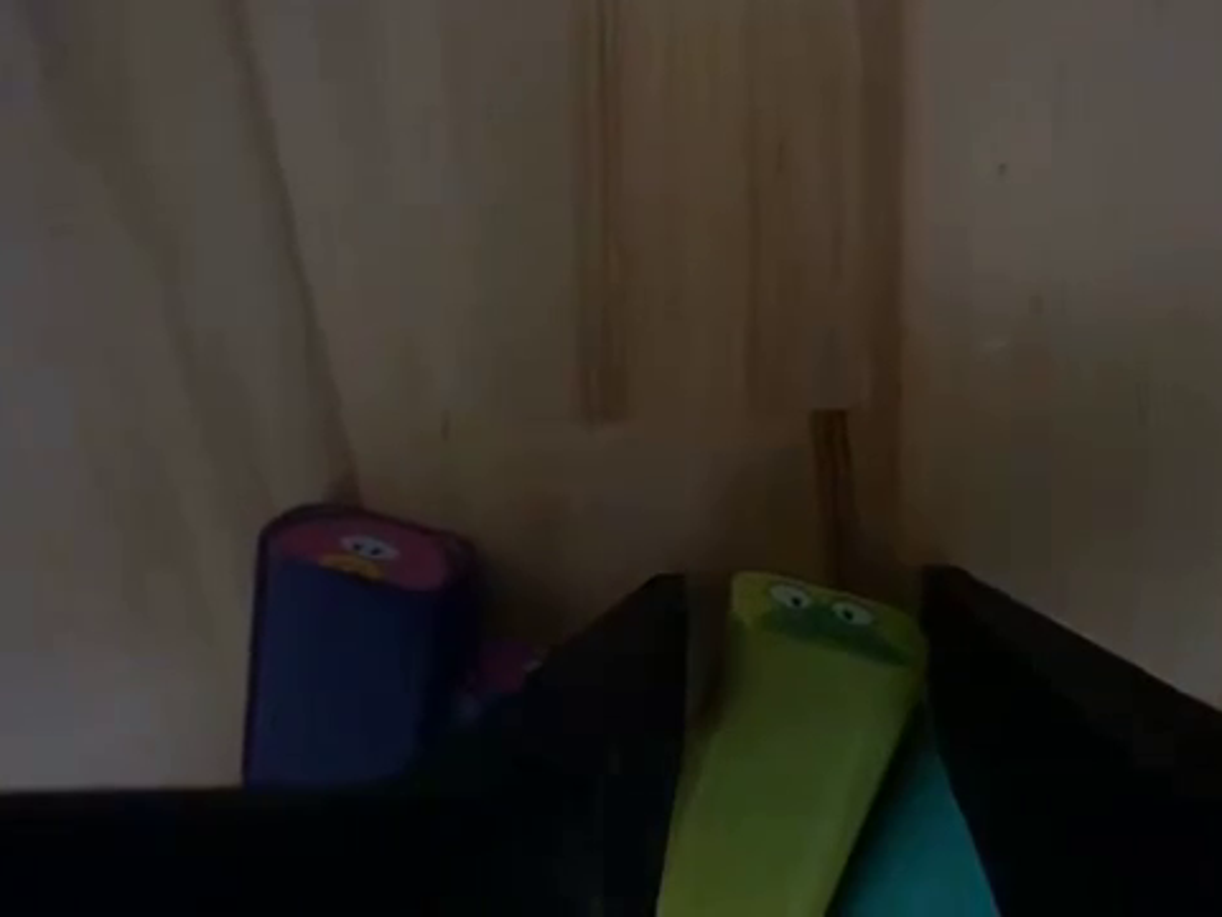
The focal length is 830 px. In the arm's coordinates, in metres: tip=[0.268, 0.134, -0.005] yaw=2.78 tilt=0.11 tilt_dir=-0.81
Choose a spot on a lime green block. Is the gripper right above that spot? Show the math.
Lime green block: pixel (790, 750)
Going straight down, the gripper lands at: (807, 610)
Error right in the image ≈ -0.001 m
Error up in the image ≈ -0.009 m
Image right, in the arm's axes = (cos(yaw), sin(yaw)) = (cos(2.78), sin(2.78)) = (-0.935, 0.354)
Image up, in the arm's axes = (-sin(yaw), cos(yaw)) = (-0.354, -0.935)
Move = error right × image right + error up × image up = -0.001 × (-0.935, 0.354) + (-0.009) × (-0.354, -0.935) = (0.004, 0.008) m
Goal = tip + move = (0.268, 0.134) + (0.004, 0.008) = (0.272, 0.142) m
Distance to move = √(0.004² + 0.008²) = 0.009 m
Lined up (within 0.02 m)? 0.009 < 0.02, so yes
